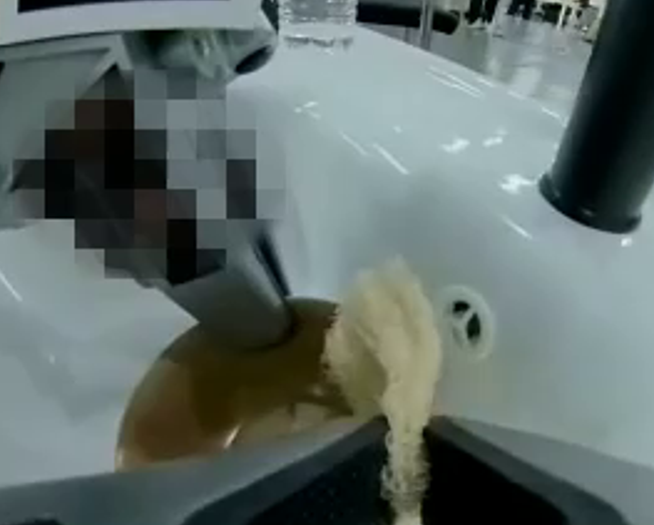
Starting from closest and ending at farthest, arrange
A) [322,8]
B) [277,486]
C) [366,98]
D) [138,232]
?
[277,486] < [138,232] < [366,98] < [322,8]

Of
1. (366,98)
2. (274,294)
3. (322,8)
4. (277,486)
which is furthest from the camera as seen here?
(322,8)

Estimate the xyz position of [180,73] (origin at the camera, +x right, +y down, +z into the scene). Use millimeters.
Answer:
(-45, -54, 104)

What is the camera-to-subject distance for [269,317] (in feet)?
0.513

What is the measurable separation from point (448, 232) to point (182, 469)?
0.367ft

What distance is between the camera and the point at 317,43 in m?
0.275

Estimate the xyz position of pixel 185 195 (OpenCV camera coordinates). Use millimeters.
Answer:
(-43, -20, 113)

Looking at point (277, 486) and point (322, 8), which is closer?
point (277, 486)

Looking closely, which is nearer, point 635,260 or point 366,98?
point 635,260

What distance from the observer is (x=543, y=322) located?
0.101 metres

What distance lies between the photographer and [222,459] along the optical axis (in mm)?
82

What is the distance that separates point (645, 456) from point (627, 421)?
0.010 metres

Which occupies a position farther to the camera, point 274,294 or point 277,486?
point 274,294

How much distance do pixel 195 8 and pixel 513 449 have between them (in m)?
0.123

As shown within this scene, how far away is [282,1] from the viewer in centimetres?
25.8

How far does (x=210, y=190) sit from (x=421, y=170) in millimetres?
88

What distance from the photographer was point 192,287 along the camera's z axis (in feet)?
0.435

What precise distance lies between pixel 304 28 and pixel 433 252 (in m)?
0.234

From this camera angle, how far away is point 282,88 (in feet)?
0.764

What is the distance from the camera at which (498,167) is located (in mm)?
145

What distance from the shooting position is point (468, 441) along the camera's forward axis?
0.082m

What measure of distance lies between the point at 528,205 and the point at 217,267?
0.115 m

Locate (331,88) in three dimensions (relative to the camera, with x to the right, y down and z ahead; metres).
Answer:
(0.000, -0.110, 0.224)
